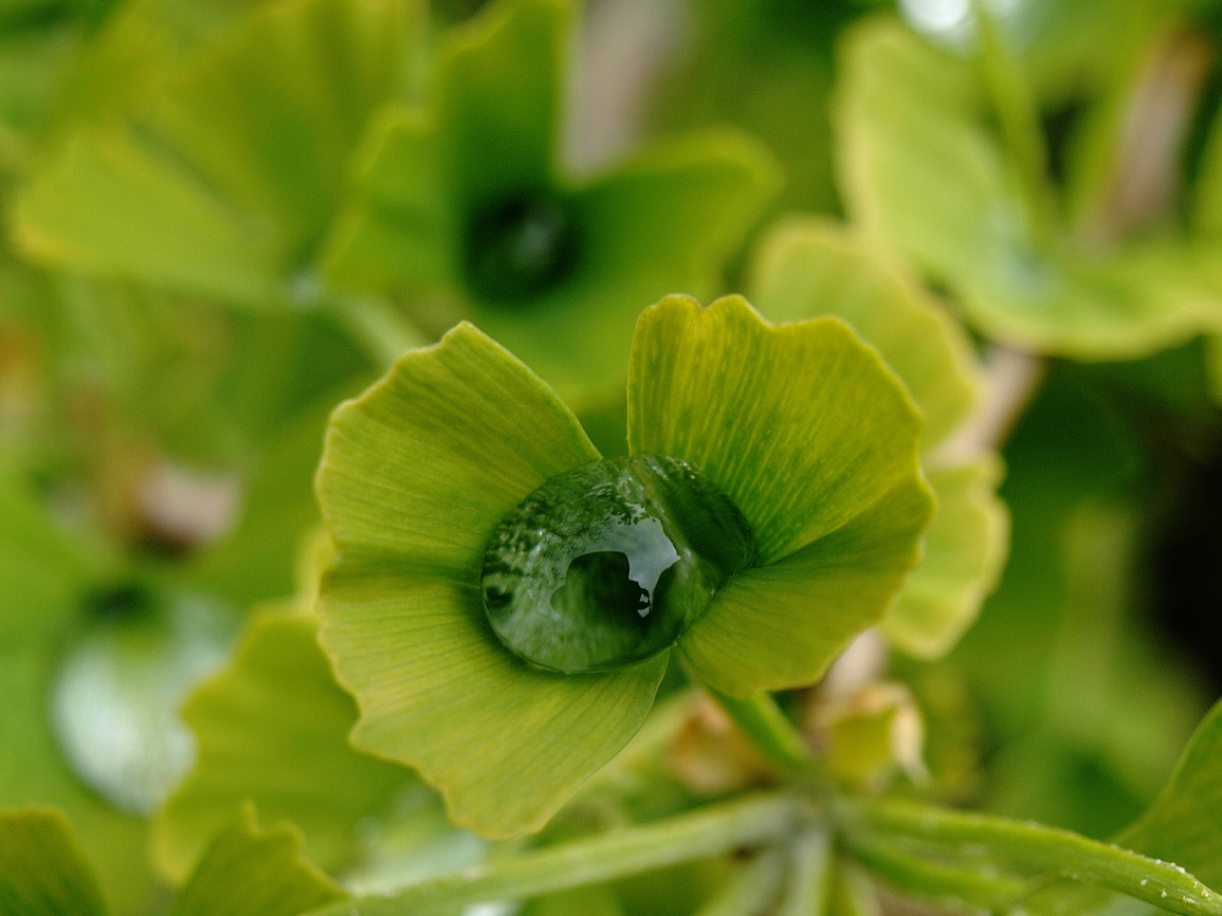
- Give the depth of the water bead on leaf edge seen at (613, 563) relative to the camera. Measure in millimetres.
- 47 mm.
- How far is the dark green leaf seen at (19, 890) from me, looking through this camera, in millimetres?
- 54 mm.
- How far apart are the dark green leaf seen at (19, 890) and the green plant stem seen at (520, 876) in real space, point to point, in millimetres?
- 16 mm.
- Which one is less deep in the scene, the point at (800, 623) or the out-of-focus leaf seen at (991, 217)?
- The point at (800, 623).
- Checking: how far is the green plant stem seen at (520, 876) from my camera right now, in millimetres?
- 55 mm.
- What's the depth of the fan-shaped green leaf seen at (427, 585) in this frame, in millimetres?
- 49 mm.
